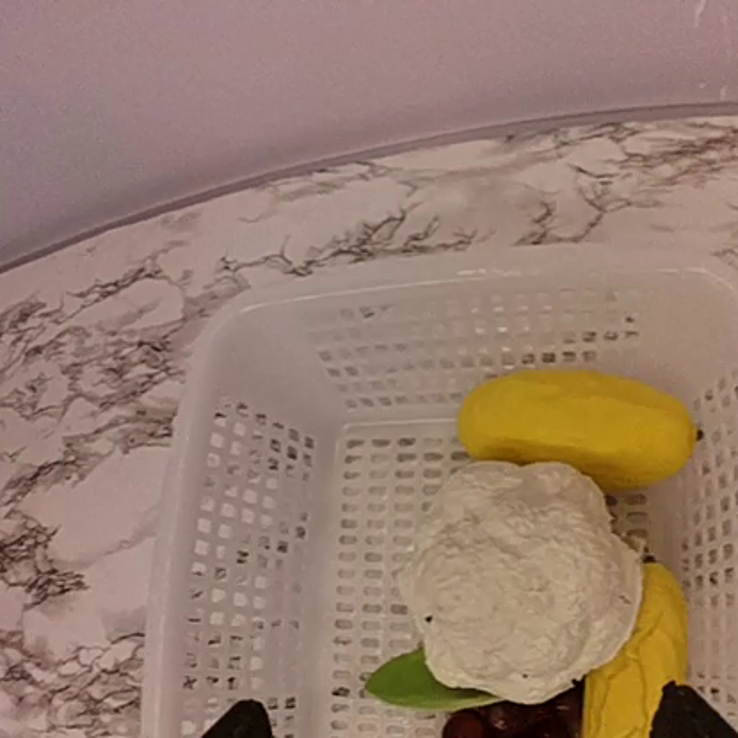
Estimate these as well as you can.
Operator: After exchanging the two side halves of this picture, would the left half contain the cauliflower?
Robot: yes
Operator: After turning this image 90 degrees to the left, is the cauliflower in the bottom or top half?
Robot: top
